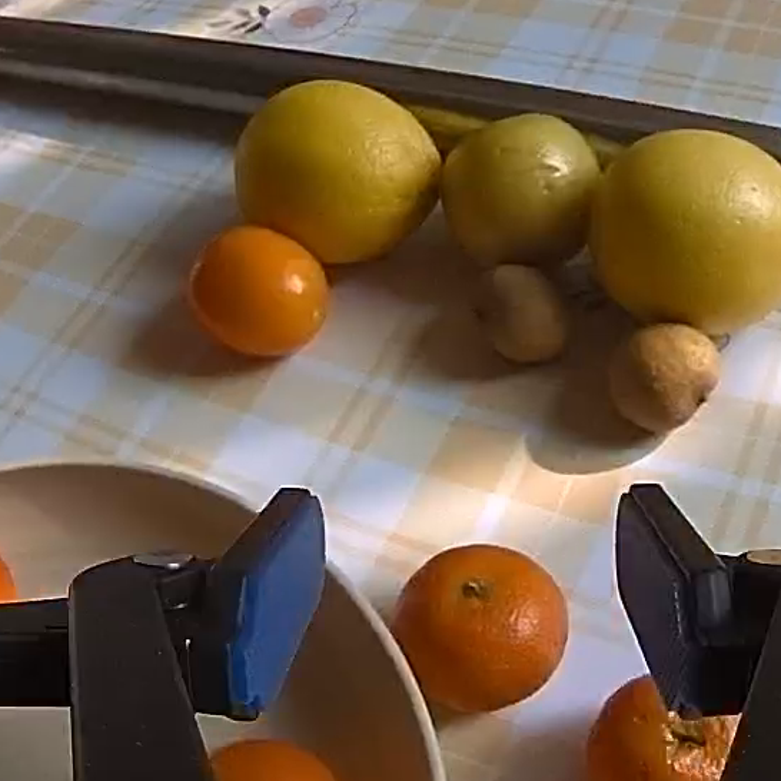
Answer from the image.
Operator: After a pan to centre the biggest lemon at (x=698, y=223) that goes twice as far as needed, on which side of centre does the biggest lemon end up, left or right?
Robot: left
Operator: Is the x-value of the biggest lemon larger than that of the orange at (x=484, y=611) in the image?
Robot: yes
